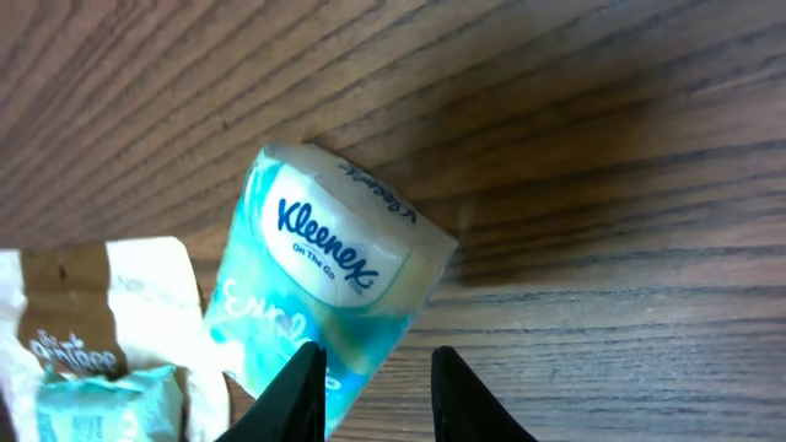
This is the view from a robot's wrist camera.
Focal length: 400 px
Right or left — which way should the gripper go to back away from the snack bag located at (x=102, y=312)? Right.
Can you tell me which way the gripper should slide sideways to avoid the soft tissue pack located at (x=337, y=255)? Right.
Look at the soft tissue pack. Is the snack bag located at (x=102, y=312) farther from the camera than that, or closer? Farther.
